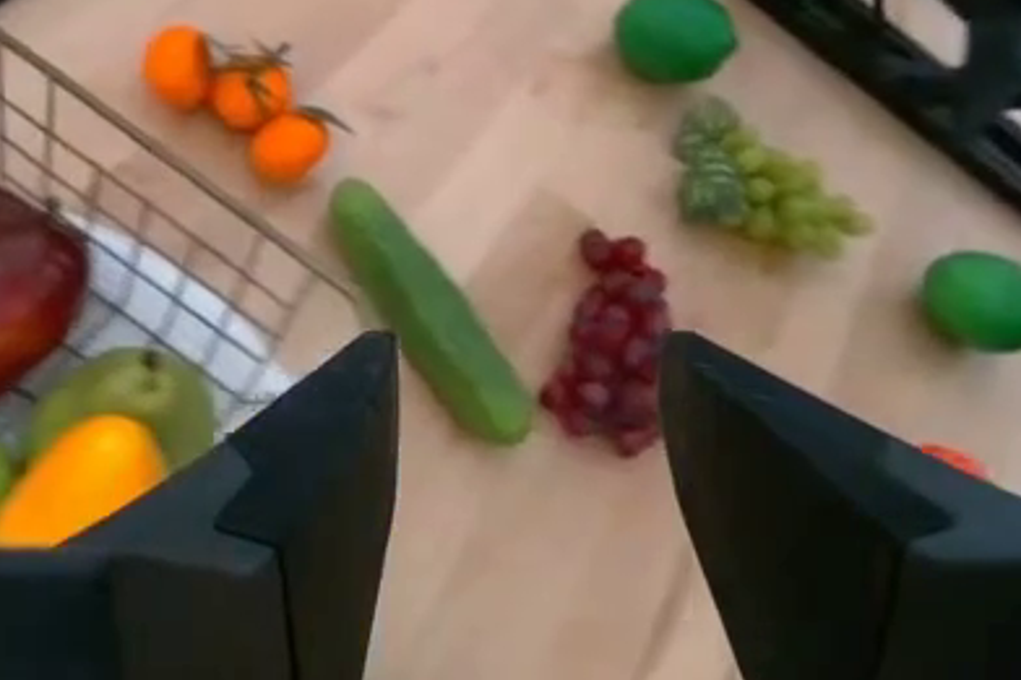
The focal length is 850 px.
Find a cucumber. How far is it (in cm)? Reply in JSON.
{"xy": [418, 300], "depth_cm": 44.1}
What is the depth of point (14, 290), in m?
0.34
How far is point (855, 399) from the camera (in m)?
0.55
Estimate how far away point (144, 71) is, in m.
0.45
